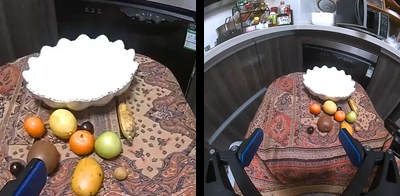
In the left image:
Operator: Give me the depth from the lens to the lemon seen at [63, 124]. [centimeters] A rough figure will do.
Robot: 36 cm
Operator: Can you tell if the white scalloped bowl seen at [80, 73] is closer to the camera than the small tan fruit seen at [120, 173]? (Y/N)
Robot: N
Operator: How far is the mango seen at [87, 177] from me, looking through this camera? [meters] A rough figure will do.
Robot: 0.28 m
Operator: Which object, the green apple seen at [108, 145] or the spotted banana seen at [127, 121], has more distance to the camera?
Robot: The spotted banana
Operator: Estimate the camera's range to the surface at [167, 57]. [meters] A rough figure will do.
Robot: 0.61 m
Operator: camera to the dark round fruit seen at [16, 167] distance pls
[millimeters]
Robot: 318 mm
